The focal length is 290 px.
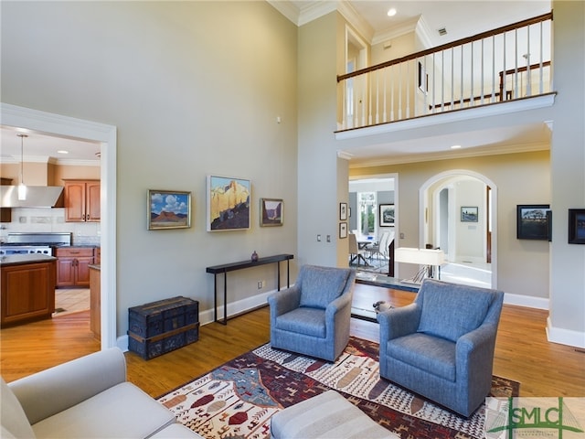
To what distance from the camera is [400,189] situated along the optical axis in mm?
6516

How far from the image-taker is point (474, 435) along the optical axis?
2.04m

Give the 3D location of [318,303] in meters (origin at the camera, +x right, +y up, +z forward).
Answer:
(0.31, -1.00, 3.50)

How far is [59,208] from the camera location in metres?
6.89

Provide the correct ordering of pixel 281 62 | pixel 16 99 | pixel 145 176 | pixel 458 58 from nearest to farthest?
pixel 16 99 < pixel 145 176 < pixel 281 62 < pixel 458 58

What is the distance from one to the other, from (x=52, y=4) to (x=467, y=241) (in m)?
11.5

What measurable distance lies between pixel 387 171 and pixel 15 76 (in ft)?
20.2

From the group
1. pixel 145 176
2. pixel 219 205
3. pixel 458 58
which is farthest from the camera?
pixel 458 58

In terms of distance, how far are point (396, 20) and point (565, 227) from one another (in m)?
5.09

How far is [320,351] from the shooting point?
3047mm

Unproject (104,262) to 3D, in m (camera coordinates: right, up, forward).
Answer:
(-2.01, -0.46, 3.14)

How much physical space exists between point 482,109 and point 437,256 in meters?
2.10

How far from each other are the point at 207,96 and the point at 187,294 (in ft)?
9.06

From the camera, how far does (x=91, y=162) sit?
7098 mm

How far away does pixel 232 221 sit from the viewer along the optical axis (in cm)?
450

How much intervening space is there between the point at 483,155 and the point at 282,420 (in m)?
5.74

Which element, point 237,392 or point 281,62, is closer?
point 237,392

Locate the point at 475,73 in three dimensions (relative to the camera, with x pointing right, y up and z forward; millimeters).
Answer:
(4946, 3935, 7902)

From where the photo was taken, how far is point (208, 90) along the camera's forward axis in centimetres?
417

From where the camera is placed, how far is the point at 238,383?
2.65 m

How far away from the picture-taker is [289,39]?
18.5 feet

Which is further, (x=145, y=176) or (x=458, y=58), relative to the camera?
(x=458, y=58)

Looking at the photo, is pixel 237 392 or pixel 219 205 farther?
pixel 219 205
